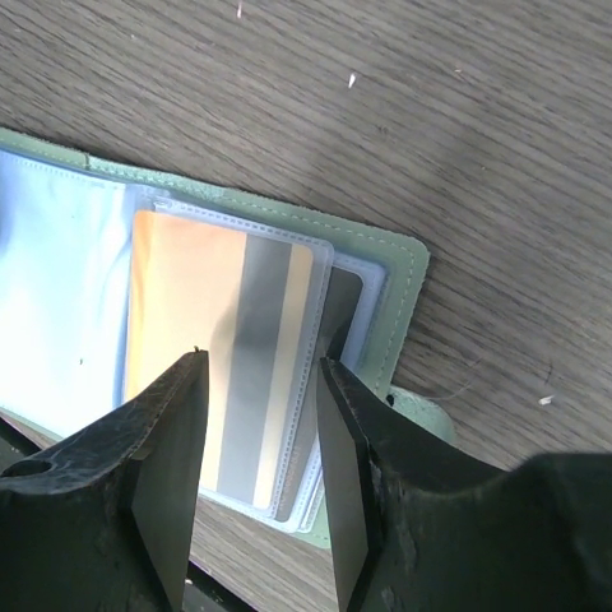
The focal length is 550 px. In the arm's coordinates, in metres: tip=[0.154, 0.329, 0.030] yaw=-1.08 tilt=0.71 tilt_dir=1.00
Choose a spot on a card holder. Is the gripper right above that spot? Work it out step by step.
Card holder: pixel (400, 274)
Going straight down, the gripper lands at: (269, 359)
Offset right in the image ≈ 0.035 m
Offset up in the image ≈ 0.027 m
Image right, in the arm's axes = (cos(yaw), sin(yaw)) = (cos(-1.08), sin(-1.08)) = (0.471, -0.882)
Image up, in the arm's axes = (-sin(yaw), cos(yaw)) = (0.882, 0.471)
Move = offset right × image right + offset up × image up = 0.035 × (0.471, -0.882) + 0.027 × (0.882, 0.471) = (0.040, -0.018) m
New position = tip + move = (0.154, 0.329) + (0.040, -0.018) = (0.194, 0.311) m
Length of the move = √(0.040² + (-0.018)²) = 0.044 m
Lined up (within 0.02 m)? 0.044 ≥ 0.02, so no
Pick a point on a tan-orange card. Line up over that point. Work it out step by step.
Tan-orange card: pixel (184, 306)
Going straight down, the gripper lands at: (269, 359)
Offset right in the image ≈ -0.026 m
Offset up in the image ≈ 0.013 m
Image right, in the arm's axes = (cos(yaw), sin(yaw)) = (cos(-1.08), sin(-1.08)) = (0.471, -0.882)
Image up, in the arm's axes = (-sin(yaw), cos(yaw)) = (0.882, 0.471)
Move = offset right × image right + offset up × image up = -0.026 × (0.471, -0.882) + 0.013 × (0.882, 0.471) = (-0.001, 0.029) m
New position = tip + move = (0.154, 0.329) + (-0.001, 0.029) = (0.153, 0.358) m
Length of the move = √((-0.001)² + 0.029²) = 0.029 m
Already lined up (within 0.02 m)? 0.029 ≥ 0.02, so no
